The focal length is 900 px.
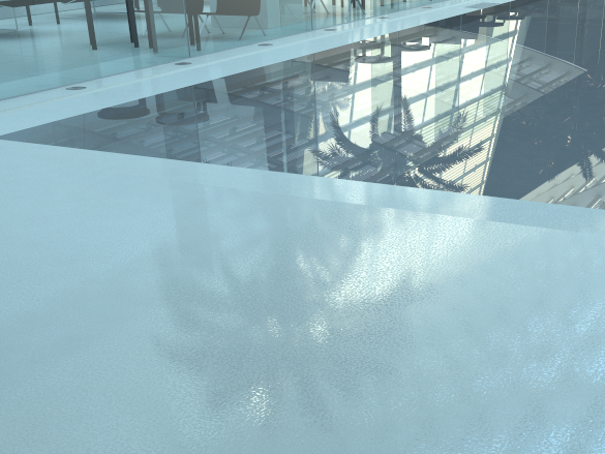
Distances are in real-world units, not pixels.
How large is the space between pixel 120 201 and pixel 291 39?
24.6ft

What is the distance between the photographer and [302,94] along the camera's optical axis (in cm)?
884

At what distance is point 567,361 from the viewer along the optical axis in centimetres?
318

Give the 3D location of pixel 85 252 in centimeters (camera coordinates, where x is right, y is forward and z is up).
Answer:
(-107, 456, -14)

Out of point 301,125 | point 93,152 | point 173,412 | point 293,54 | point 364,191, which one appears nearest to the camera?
point 173,412

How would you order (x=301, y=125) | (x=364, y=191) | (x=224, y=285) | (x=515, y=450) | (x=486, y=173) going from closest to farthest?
1. (x=515, y=450)
2. (x=224, y=285)
3. (x=364, y=191)
4. (x=486, y=173)
5. (x=301, y=125)

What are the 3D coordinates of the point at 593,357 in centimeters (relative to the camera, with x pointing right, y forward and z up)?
(106, 320, -47)

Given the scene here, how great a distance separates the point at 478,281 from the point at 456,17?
11813mm

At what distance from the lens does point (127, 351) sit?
11.3 feet

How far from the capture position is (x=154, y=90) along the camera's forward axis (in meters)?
9.28

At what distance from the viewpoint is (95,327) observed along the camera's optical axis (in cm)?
367

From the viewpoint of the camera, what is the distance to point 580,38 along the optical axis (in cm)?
1210

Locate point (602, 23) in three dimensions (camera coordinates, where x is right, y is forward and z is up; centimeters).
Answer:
(441, 1371, 295)

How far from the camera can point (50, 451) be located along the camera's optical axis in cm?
276

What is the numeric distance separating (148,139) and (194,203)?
2.04 m

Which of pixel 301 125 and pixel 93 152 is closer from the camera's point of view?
pixel 93 152

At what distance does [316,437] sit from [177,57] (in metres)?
8.65

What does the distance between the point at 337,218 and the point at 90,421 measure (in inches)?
90.1

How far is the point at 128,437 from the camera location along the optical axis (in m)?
2.81

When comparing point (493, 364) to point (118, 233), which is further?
point (118, 233)

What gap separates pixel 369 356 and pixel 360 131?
13.4 feet

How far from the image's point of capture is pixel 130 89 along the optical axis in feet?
30.6

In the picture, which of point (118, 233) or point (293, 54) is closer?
point (118, 233)
